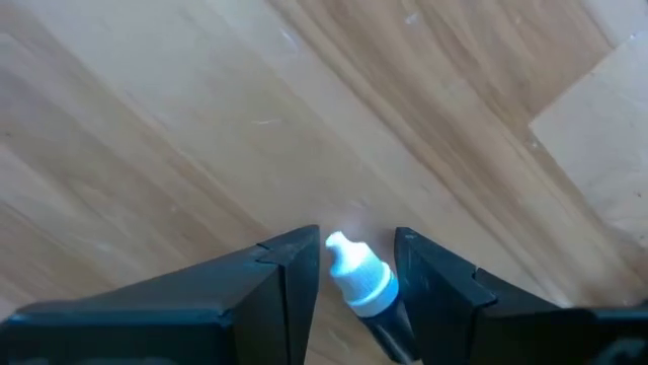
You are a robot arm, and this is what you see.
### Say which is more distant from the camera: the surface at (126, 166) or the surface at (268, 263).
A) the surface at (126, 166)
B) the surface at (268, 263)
A

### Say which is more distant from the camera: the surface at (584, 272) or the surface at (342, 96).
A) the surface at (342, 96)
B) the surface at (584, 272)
B

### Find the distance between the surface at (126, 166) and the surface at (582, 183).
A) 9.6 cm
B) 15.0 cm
B

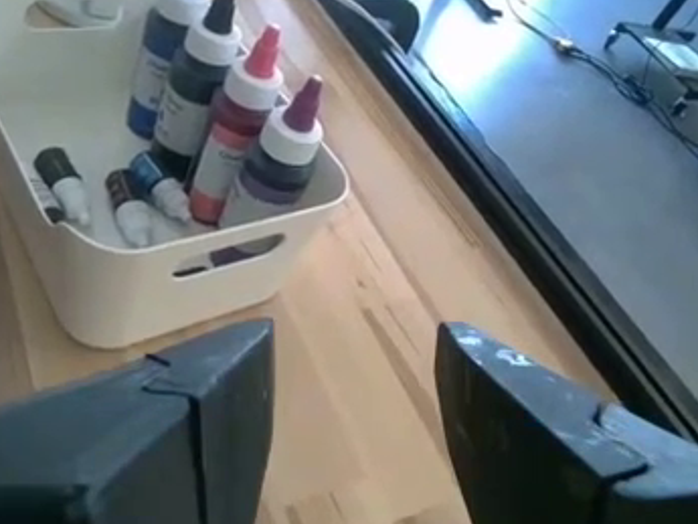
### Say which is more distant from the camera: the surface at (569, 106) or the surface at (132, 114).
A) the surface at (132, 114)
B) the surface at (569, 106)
B

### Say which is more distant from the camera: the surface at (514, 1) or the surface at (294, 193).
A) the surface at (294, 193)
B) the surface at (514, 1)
B

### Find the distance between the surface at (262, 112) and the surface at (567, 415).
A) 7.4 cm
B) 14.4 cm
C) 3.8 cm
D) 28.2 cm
D

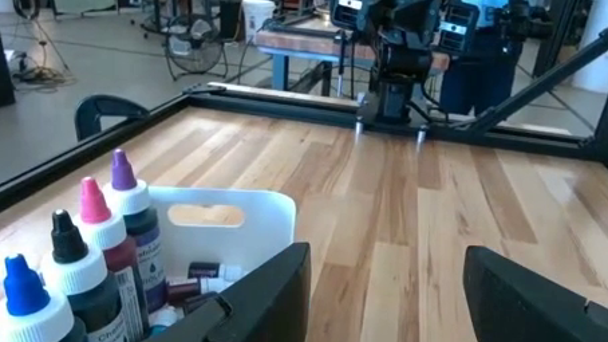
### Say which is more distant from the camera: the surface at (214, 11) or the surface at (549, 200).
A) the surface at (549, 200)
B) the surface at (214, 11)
B

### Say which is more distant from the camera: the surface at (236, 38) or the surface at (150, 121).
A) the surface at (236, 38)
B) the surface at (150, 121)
A

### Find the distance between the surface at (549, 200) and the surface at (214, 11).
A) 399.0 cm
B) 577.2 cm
A

